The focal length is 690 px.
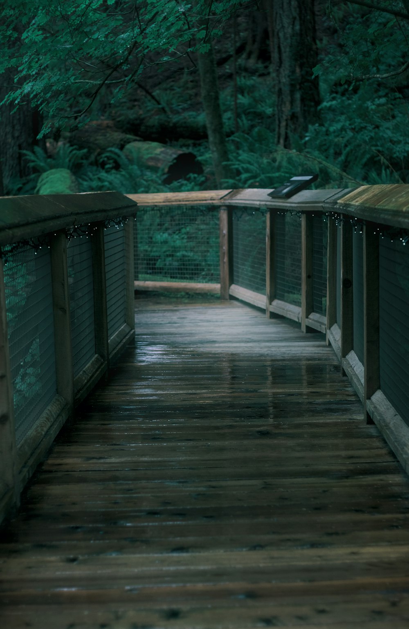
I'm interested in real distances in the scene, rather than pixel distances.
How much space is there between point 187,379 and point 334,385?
1152 millimetres

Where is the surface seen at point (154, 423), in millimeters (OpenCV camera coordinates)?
(-320, 693, 4406)

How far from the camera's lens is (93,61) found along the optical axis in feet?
28.6

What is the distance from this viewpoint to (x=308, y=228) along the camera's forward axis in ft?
23.0

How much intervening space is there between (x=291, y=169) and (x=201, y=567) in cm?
861

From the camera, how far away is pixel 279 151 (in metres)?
10.5

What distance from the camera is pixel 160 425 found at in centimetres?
435

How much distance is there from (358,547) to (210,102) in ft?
33.7

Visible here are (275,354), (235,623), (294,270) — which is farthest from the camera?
(294,270)

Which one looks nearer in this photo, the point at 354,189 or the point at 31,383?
the point at 31,383

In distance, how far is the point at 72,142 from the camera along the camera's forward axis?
603 inches

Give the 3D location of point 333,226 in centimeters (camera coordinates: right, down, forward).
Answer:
(115, -79, 617)

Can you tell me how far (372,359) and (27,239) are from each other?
2125 mm

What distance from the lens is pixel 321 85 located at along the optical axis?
13.6m

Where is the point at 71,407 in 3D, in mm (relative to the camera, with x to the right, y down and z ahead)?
(-840, 590, 4355)

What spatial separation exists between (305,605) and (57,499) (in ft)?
4.60

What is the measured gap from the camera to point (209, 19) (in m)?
7.36

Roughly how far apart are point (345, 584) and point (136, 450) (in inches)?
67.9

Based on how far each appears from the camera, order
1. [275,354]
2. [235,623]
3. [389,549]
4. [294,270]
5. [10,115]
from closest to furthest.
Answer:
[235,623]
[389,549]
[275,354]
[294,270]
[10,115]

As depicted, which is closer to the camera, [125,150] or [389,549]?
[389,549]

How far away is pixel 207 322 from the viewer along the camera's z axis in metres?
8.08

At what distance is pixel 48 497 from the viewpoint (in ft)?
10.7

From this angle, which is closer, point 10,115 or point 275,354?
point 275,354
